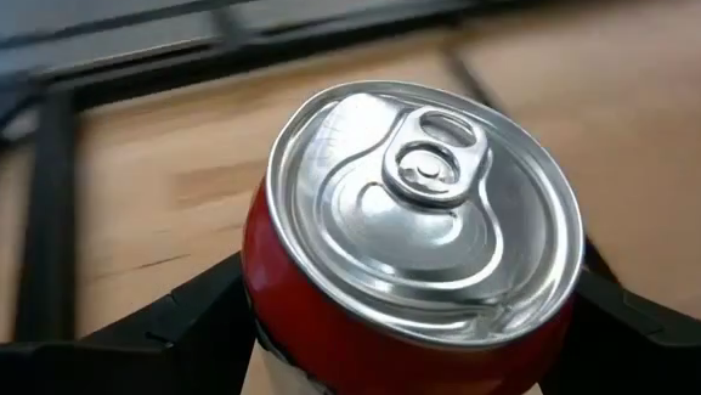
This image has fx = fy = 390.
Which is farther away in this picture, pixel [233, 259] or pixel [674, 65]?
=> pixel [674, 65]
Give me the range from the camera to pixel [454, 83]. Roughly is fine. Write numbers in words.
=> twenty-eight centimetres
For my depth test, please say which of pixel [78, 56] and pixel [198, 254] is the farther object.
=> pixel [78, 56]
